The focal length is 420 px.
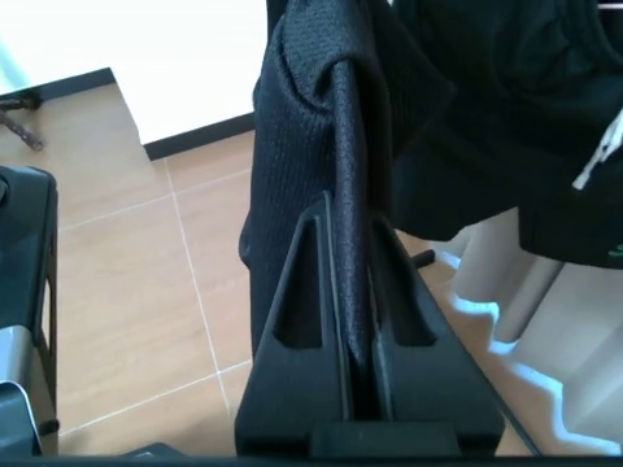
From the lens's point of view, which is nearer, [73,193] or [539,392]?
[539,392]

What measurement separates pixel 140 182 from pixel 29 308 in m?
1.443

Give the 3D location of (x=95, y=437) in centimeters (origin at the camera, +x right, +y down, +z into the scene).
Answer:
(-55.6, 52.8, 106.9)

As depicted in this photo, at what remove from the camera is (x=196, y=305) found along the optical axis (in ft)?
4.279

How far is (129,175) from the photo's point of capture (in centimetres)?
173.9

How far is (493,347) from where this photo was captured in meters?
1.130

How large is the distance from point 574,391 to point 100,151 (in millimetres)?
1935

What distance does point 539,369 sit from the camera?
1.046m

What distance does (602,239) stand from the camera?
1.913 ft

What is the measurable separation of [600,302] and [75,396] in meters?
1.286

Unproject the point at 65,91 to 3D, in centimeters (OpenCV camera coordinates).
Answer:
(-129.8, -75.2, 219.8)

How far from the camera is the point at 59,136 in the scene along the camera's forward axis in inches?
77.46

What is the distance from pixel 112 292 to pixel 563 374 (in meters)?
1.315

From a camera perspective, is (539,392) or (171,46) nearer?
(539,392)

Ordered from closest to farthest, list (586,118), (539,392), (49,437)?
(49,437) → (586,118) → (539,392)

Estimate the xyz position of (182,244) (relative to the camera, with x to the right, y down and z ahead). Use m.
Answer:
(-0.451, 0.039, 1.473)

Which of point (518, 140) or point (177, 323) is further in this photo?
point (177, 323)

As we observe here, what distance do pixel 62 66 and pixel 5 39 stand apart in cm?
25.0

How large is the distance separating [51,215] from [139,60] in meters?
1.341

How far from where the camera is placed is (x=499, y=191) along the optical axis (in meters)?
0.568

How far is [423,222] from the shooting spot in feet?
2.096

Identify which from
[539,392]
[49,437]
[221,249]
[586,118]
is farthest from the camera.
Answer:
[221,249]

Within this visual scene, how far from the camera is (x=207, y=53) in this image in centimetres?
164.5
